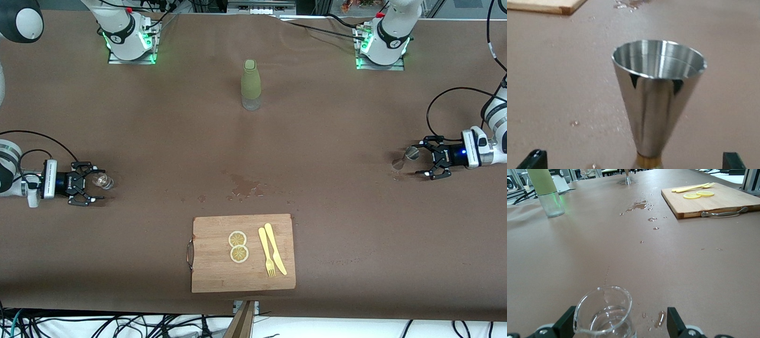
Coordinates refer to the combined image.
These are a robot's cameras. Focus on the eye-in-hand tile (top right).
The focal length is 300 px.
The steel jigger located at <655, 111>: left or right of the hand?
Right
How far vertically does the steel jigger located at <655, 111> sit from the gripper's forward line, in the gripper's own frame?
Up: 33 millimetres
